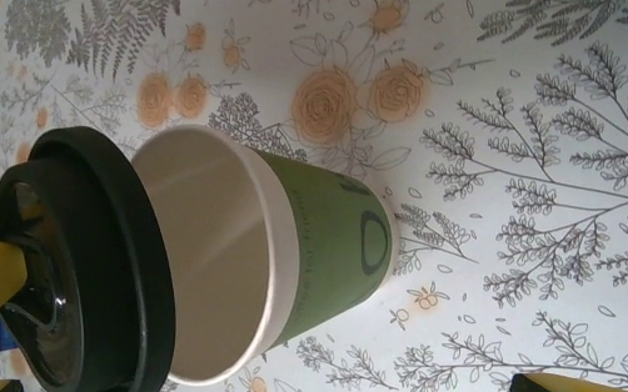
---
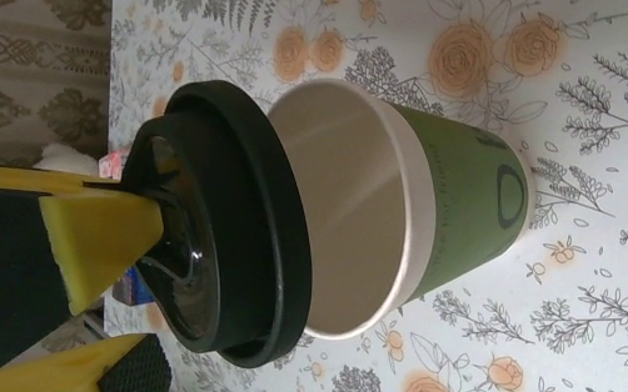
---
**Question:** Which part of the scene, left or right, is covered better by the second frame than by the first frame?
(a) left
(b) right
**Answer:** a

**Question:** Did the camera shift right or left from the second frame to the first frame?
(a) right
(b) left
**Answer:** a

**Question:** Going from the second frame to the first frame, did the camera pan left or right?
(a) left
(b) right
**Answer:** b

